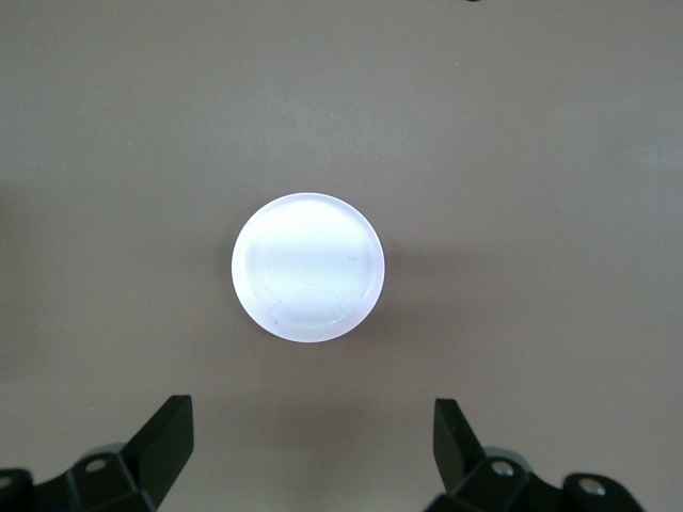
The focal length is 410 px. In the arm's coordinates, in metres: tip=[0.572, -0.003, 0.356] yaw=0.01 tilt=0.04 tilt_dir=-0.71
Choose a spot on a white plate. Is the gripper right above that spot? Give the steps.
White plate: at (306, 255)
Going straight down, the gripper lands at: (324, 266)
Gap right in the image ≈ -0.021 m
Gap up in the image ≈ 0.013 m
Image right, in the arm's axes = (cos(yaw), sin(yaw)) = (cos(0.01), sin(0.01)) = (1.000, 0.010)
Image up, in the arm's axes = (-sin(yaw), cos(yaw)) = (-0.010, 1.000)
Move = gap right × image right + gap up × image up = -0.021 × (1.000, 0.010) + 0.013 × (-0.010, 1.000) = (-0.021, 0.013) m
New position = tip + move = (0.572, -0.003) + (-0.021, 0.013) = (0.551, 0.010) m
Distance to move = √((-0.021)² + 0.013²) = 0.025 m
Lined up (within 0.02 m)? 0.025 ≥ 0.02, so no
